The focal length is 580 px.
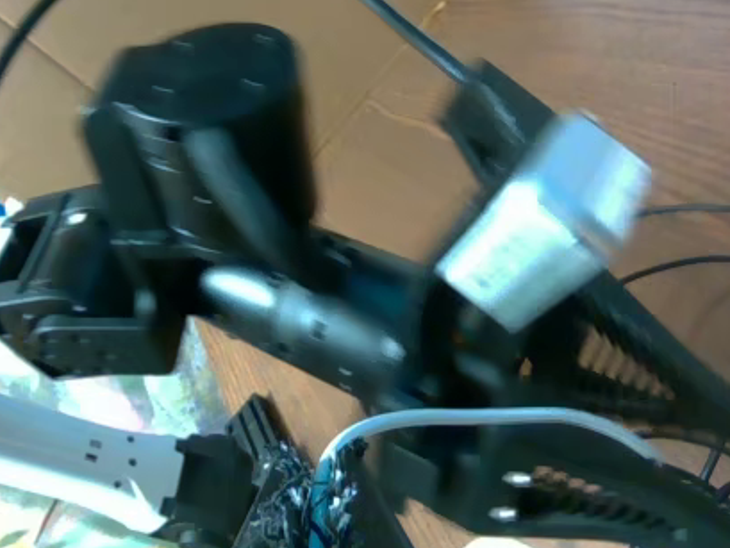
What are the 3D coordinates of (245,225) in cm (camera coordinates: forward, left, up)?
(18.1, 3.8, 1.5)

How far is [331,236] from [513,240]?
0.301ft

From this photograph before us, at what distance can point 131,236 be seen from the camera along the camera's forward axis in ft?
0.641

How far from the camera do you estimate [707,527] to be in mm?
168

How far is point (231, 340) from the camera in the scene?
0.828m

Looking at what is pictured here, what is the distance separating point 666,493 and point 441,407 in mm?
64

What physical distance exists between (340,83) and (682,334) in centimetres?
68.1

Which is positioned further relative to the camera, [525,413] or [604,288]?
[604,288]

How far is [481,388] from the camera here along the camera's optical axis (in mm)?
173

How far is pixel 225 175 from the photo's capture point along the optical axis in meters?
0.167

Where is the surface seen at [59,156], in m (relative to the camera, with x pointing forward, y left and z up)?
(0.826, 0.457, 0.177)

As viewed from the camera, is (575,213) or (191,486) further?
(191,486)

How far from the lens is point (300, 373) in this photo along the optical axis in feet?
2.225

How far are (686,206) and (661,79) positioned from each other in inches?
6.19

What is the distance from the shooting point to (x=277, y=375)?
70.6cm

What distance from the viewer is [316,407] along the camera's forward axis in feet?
2.058

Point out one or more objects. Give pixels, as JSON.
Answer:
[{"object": "white cable", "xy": [488, 416]}]

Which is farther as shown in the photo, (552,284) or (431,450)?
(431,450)
